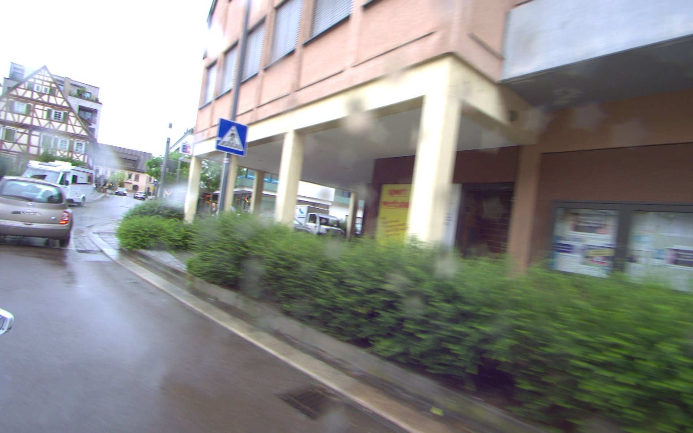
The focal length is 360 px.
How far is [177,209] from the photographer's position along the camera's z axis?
45.9ft

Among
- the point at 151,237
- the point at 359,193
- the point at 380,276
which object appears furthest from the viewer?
the point at 359,193

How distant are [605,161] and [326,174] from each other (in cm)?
967

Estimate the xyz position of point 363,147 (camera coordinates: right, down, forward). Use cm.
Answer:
(37, -179, 843)

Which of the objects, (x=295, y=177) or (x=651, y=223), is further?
(x=295, y=177)

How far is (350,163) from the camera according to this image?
10677 mm

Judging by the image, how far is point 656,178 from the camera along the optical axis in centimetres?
494

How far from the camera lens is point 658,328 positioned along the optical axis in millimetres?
2368

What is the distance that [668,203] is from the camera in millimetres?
4651

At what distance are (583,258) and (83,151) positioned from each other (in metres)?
50.6

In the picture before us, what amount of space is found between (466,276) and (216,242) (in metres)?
4.16

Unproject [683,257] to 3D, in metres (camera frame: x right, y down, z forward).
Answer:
(4.41, 0.40, 4.69)

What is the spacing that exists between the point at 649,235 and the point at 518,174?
2135mm

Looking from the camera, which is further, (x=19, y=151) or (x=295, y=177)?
(x=19, y=151)

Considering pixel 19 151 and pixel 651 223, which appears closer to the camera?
pixel 651 223

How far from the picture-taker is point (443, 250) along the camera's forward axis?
377 cm

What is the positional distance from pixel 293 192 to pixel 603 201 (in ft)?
18.5

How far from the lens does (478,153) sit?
23.3 ft

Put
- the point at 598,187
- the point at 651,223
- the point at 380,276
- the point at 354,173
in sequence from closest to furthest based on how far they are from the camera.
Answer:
the point at 380,276 → the point at 651,223 → the point at 598,187 → the point at 354,173

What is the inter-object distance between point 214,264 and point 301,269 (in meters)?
1.95

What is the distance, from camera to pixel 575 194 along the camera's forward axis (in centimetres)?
568

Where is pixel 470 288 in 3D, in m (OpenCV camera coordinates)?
(1.07, 0.53, 3.12)

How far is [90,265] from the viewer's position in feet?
23.7
